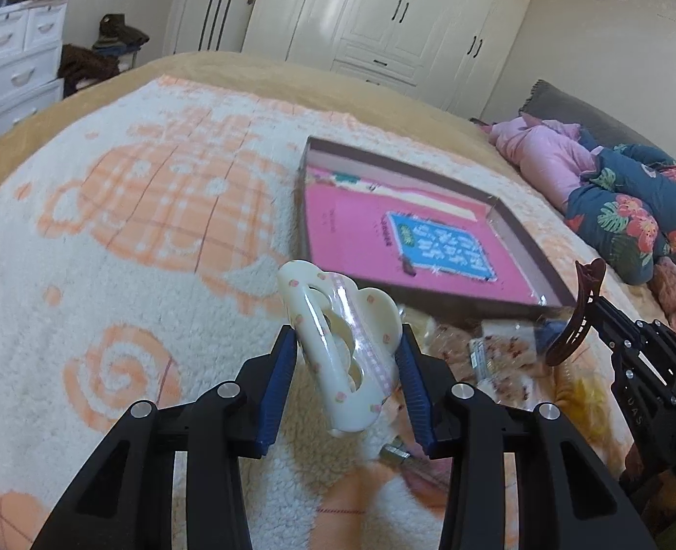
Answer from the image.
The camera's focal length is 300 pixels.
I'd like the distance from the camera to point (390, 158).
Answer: Maybe 35.9 cm.
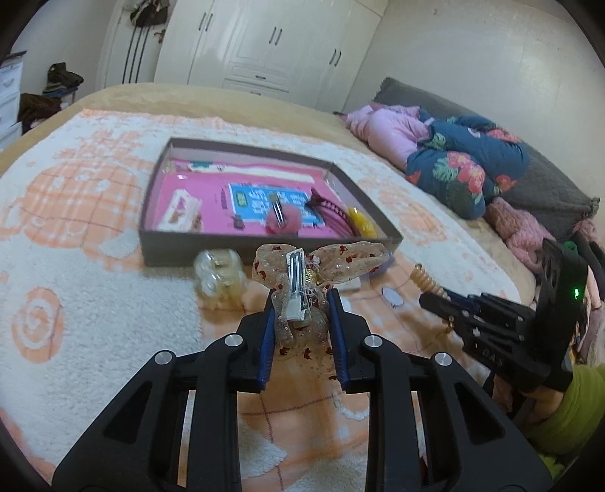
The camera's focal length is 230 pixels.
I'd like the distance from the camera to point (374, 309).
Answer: Maybe 22.2 cm.
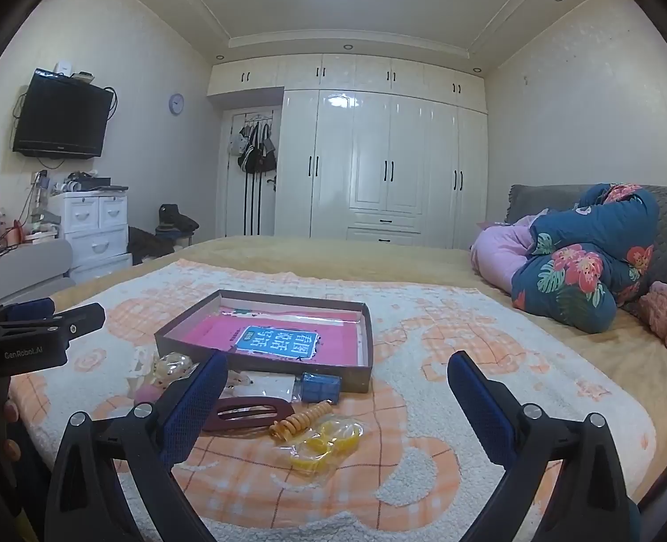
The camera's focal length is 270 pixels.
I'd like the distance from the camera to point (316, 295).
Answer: Maybe 64.3 cm.
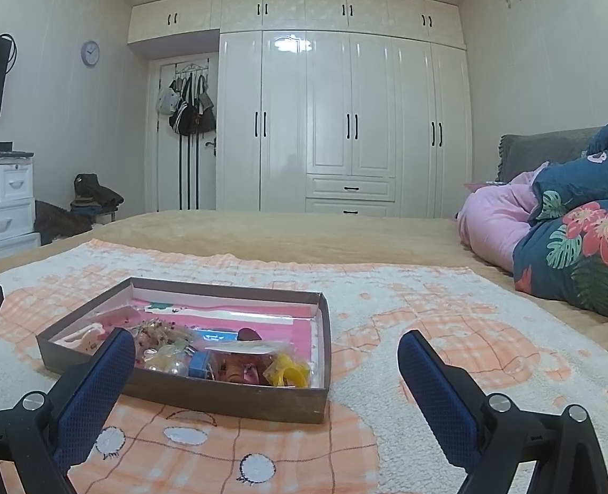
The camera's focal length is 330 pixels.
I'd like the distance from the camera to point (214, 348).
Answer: Maybe 28.1 cm.
